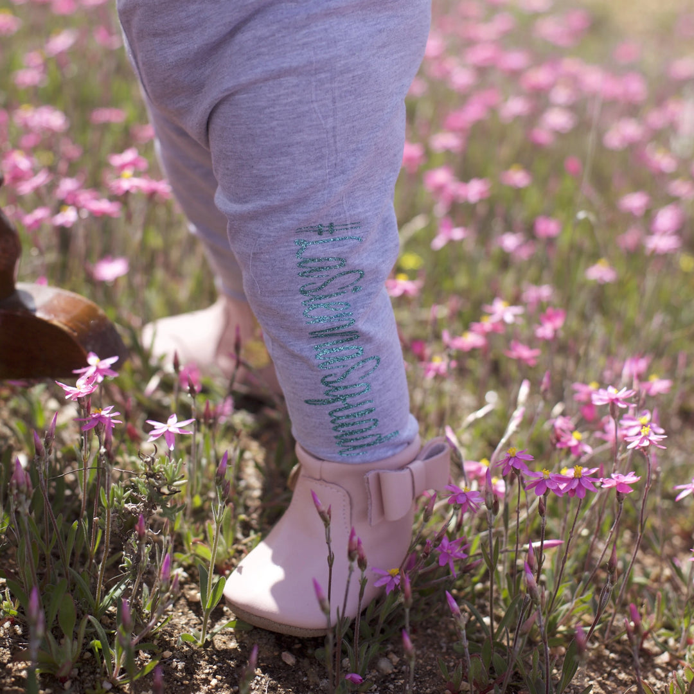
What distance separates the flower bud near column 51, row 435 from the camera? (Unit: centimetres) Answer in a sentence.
Relative to the camera, the flower bud near column 51, row 435 sits at a depth of 46.1 centimetres.

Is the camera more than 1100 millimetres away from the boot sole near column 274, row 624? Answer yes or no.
no

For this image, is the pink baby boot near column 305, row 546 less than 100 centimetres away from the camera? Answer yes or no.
yes

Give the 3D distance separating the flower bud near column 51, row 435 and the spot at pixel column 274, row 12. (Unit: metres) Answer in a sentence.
The segment joining the flower bud near column 51, row 435 and the spot at pixel column 274, row 12 has a length of 0.197 metres.

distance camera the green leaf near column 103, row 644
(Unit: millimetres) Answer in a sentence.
The green leaf near column 103, row 644 is at a depth of 464 millimetres.

